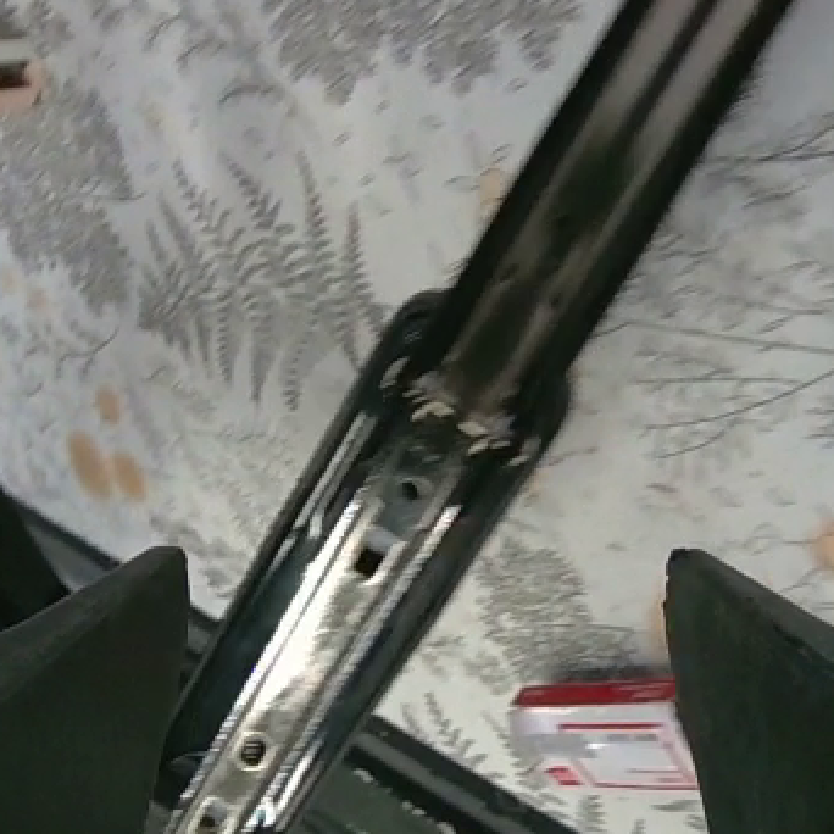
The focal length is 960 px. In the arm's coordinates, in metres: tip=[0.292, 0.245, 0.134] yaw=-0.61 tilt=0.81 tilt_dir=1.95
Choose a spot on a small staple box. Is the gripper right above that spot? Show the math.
Small staple box: at (593, 732)
Going straight down, the gripper lands at: (776, 348)
Offset right in the picture ≈ -0.032 m
Offset up in the picture ≈ -0.131 m
Picture right, in the arm's axes = (cos(yaw), sin(yaw)) = (cos(-0.61), sin(-0.61)) = (0.820, -0.573)
Picture up, in the arm's axes = (-sin(yaw), cos(yaw)) = (0.573, 0.820)
Move = offset right × picture right + offset up × picture up = -0.032 × (0.820, -0.573) + (-0.131) × (0.573, 0.820) = (-0.101, -0.089) m
Target = tip + move = (0.292, 0.245) + (-0.101, -0.089) = (0.191, 0.156) m
Distance to move = √((-0.101)² + (-0.089)²) = 0.135 m
Lined up (within 0.02 m)? 0.135 ≥ 0.02, so no
